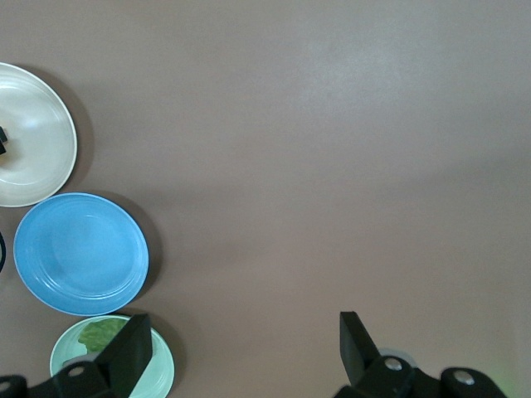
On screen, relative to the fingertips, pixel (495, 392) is lower.
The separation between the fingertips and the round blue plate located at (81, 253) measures 441 millimeters.
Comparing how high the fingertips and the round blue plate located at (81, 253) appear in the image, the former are lower.
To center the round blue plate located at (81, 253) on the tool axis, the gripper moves 279 millimeters to the left and 63 millimeters down.
